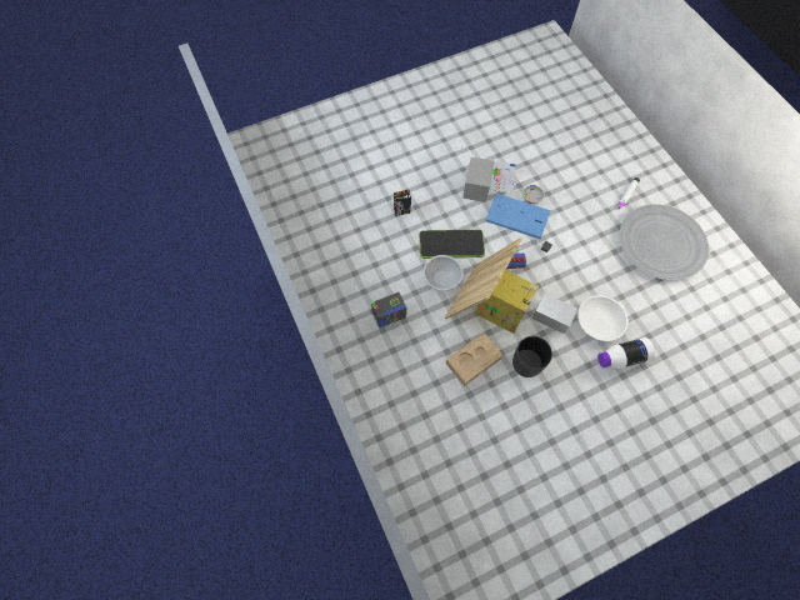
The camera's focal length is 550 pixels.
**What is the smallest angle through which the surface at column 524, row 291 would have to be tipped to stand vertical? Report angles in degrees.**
90

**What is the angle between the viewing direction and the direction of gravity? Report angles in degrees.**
25

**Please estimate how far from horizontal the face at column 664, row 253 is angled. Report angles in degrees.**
0

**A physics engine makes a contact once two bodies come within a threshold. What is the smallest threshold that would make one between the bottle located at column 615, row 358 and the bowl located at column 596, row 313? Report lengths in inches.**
0.4

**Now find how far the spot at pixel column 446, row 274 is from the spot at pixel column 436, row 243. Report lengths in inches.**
3.1

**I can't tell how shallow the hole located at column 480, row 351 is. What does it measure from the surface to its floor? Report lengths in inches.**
0.3

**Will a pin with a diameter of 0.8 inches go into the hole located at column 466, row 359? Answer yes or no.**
Yes

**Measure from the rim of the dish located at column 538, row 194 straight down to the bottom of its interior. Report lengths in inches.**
0.3

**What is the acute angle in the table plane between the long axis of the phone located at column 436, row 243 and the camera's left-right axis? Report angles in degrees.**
1

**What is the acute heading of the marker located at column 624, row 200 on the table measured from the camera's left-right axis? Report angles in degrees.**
55

